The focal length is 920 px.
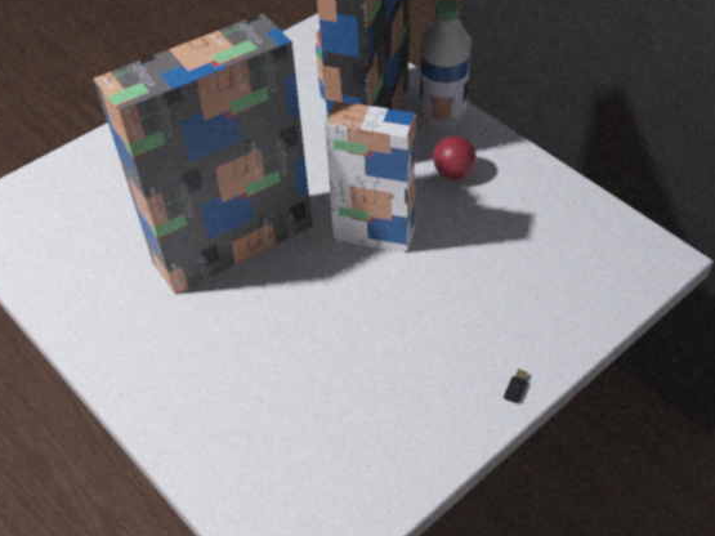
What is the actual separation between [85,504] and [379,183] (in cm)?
107.3

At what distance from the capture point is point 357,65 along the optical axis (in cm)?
109.8

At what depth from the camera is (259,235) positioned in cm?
111.9

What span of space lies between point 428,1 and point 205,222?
1990mm

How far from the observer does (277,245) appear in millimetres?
1147

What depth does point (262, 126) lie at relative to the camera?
1.007 meters

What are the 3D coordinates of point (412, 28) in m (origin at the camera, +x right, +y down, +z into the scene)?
(0.166, -0.713, 2.758)

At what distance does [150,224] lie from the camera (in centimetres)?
102.8

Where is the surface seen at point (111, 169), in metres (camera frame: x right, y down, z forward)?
(-0.326, -0.131, 1.247)

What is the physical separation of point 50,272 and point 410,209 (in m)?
0.439

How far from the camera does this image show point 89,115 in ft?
8.355

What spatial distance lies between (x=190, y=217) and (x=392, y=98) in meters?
0.363

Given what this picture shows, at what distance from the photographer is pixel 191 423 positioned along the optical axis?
0.987 meters

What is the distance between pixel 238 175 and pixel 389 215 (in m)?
0.182

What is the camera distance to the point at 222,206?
41.40 inches

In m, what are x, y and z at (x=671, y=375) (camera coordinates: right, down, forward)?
(0.631, 0.216, 1.824)

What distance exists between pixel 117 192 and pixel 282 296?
0.287 meters

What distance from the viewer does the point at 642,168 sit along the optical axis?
5.184 feet
